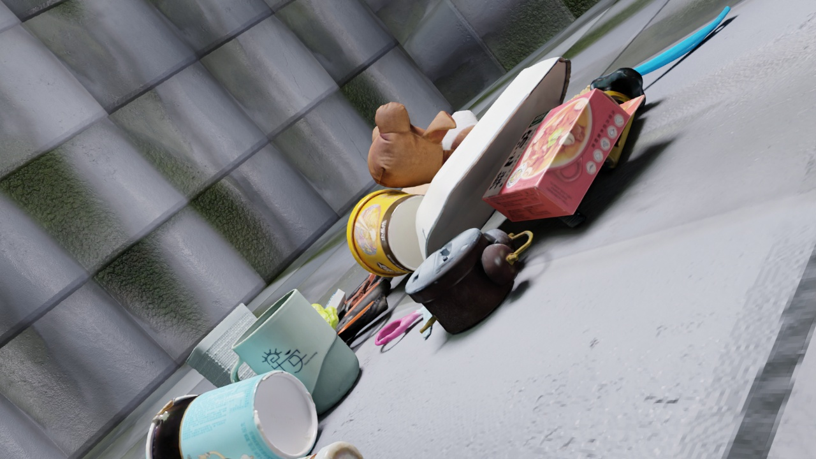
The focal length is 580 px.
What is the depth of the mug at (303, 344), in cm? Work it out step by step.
Endpoints: (253, 323), (332, 407)
True size ≈ 11.5 cm
Size in pixels = √((332 - 253)² + (407 - 323)²) = 115 px
Depth = focal length × true size / size in pixels = 580 × 11.5 / 115 = 58.0 cm
